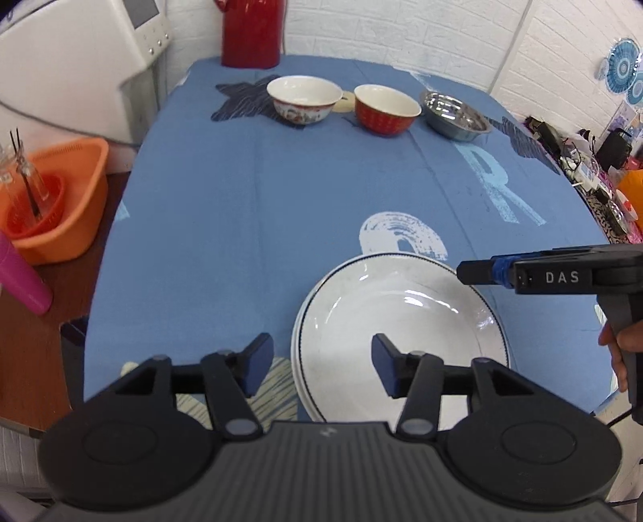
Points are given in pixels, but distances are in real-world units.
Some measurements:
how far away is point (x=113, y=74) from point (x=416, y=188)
56.9 centimeters

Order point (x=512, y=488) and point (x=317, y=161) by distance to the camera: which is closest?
point (x=512, y=488)

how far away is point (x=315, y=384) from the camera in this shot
19.9 centimeters

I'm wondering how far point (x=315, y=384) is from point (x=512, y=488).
17.4 centimeters

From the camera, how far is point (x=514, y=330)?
28.6 centimeters

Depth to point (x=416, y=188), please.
37.8 centimeters

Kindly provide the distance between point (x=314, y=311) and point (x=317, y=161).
22.8 centimeters

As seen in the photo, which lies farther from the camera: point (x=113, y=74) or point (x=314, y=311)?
point (x=113, y=74)

